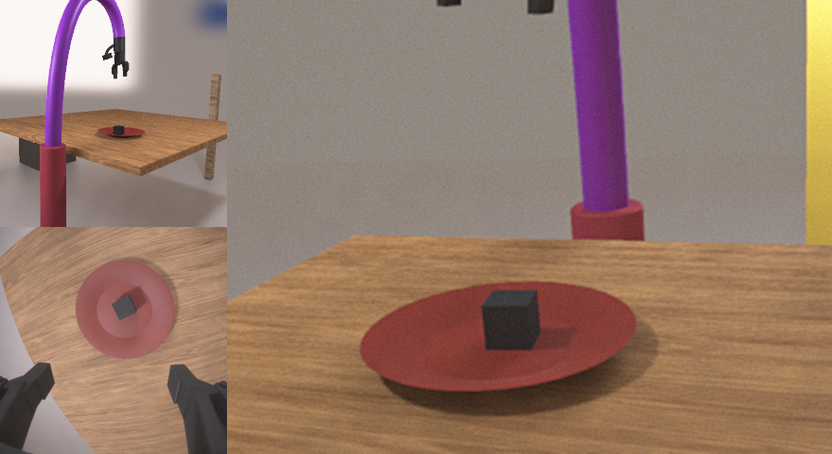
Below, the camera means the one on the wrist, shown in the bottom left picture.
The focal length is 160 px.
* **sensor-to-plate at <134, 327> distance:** 35 cm.
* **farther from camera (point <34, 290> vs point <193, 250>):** Point <34, 290>.
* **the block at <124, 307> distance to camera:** 30 cm.
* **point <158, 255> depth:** 29 cm.
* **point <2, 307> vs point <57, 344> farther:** Point <2, 307>.
